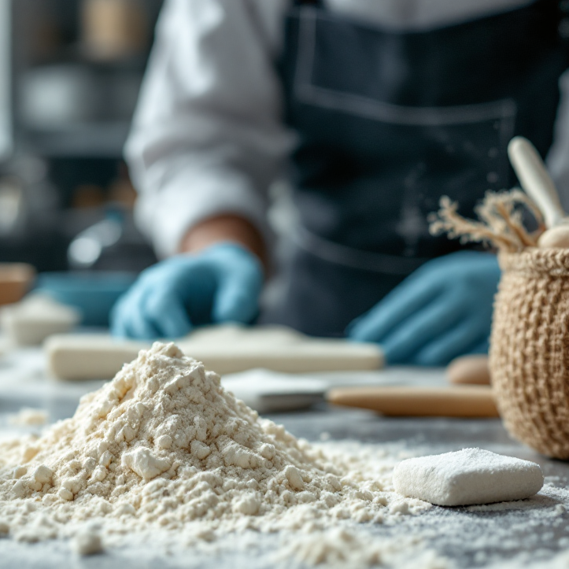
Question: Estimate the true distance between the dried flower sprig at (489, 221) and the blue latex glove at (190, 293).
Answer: 46.2 cm

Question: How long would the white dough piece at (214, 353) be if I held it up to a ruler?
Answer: 25.8 cm

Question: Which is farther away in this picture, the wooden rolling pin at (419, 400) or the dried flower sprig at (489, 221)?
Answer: The wooden rolling pin

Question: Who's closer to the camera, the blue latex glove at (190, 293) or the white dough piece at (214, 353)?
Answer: The white dough piece

